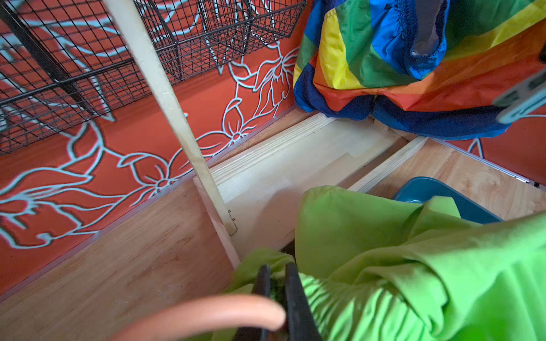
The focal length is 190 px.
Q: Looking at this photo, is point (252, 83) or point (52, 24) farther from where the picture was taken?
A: point (252, 83)
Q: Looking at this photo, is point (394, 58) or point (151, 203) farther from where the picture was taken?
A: point (151, 203)
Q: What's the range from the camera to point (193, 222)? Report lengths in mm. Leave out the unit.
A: 417
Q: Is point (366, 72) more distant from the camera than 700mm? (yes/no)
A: No.
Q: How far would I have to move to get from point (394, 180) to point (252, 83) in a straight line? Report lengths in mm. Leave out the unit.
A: 432
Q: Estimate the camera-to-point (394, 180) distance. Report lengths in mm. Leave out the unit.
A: 467
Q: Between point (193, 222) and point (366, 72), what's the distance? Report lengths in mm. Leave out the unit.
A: 479
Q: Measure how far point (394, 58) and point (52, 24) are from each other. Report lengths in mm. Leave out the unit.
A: 534
